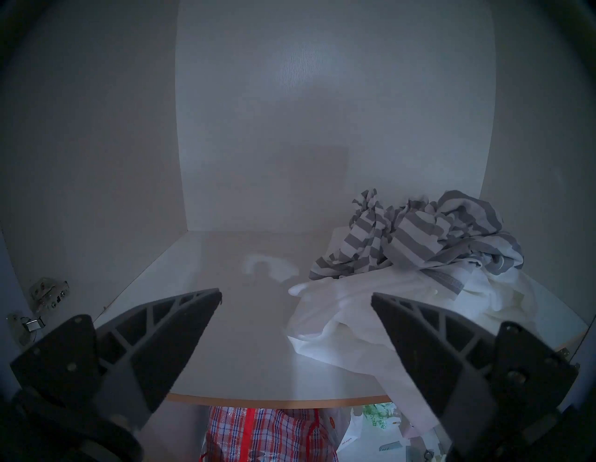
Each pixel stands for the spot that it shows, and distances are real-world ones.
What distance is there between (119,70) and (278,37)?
383 millimetres

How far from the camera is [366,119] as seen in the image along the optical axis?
592 mm

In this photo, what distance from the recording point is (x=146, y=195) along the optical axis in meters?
0.46

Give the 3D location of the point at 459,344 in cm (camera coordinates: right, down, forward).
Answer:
(5.5, 3.9, 6.7)

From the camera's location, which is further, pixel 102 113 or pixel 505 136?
pixel 505 136

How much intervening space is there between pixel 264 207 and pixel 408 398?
0.55m

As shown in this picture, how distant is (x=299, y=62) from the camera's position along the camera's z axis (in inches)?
20.91

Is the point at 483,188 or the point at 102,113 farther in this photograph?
the point at 483,188

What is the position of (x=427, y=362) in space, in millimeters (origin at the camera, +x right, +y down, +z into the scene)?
(44, 45, 68)

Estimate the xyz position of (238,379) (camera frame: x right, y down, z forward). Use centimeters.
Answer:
(-6.7, 17.5, 24.6)

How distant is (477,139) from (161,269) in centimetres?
94.6

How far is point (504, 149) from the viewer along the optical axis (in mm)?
566

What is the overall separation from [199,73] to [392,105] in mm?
516

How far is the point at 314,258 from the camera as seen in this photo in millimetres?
538

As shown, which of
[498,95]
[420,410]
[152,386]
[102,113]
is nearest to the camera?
[152,386]

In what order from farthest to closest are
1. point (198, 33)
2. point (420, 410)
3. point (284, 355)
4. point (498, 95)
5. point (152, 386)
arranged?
point (498, 95) → point (198, 33) → point (284, 355) → point (420, 410) → point (152, 386)

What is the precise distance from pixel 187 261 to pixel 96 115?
0.34 metres

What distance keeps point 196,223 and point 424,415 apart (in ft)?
2.20

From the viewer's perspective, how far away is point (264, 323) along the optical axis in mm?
336

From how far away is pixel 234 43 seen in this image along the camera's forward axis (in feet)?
1.65

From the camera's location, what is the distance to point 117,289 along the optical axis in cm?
37.3

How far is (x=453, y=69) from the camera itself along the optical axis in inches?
21.44

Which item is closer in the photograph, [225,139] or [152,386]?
[152,386]
